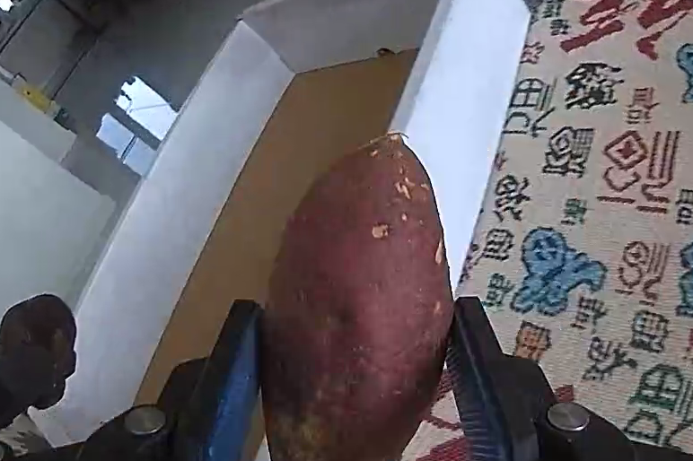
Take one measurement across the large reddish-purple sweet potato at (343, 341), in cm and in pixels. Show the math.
Physical span ~ 3.6 cm
Edge pixels: (263, 330), (443, 355)
Apparent span = sqrt((443 - 263)**2 + (355 - 330)**2) = 182 px
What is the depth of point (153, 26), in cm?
365.6
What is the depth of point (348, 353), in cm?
9.6
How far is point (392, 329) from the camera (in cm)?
9.7
